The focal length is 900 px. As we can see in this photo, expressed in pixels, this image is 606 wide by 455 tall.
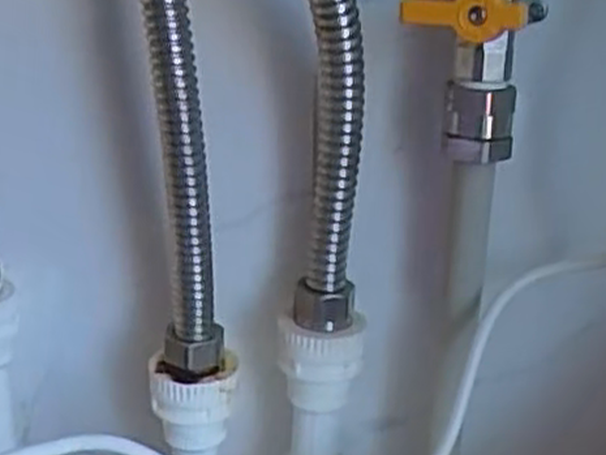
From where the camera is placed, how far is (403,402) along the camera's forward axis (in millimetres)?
484

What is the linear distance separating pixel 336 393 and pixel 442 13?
192 mm

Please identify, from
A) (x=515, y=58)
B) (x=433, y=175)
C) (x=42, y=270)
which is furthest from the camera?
(x=42, y=270)

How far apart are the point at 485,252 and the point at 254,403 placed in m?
0.176

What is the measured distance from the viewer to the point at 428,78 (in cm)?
41.1

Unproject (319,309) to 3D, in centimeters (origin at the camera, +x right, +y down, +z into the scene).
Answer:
(0.8, 4.0, 43.9)

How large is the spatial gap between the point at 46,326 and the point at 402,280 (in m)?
0.212

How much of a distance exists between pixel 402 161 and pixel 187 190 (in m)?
0.104

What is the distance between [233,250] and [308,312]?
0.060 m

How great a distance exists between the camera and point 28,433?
0.550 m

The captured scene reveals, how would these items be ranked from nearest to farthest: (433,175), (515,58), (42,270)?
1. (515,58)
2. (433,175)
3. (42,270)

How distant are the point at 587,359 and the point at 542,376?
0.025 metres

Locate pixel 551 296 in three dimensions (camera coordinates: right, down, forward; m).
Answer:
(0.122, 0.033, 0.430)

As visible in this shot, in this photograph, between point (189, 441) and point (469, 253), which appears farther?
point (189, 441)

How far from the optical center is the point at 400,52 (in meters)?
0.405

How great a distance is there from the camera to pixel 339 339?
1.438 feet

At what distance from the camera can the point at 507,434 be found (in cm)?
47.3

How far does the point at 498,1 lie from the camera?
35.2 centimetres

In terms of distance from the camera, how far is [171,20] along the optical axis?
0.395 m

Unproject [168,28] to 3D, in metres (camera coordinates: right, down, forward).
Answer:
(-0.054, -0.082, 0.397)

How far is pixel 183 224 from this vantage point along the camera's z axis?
440mm

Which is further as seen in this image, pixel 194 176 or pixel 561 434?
pixel 561 434

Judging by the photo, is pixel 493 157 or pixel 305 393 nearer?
pixel 493 157
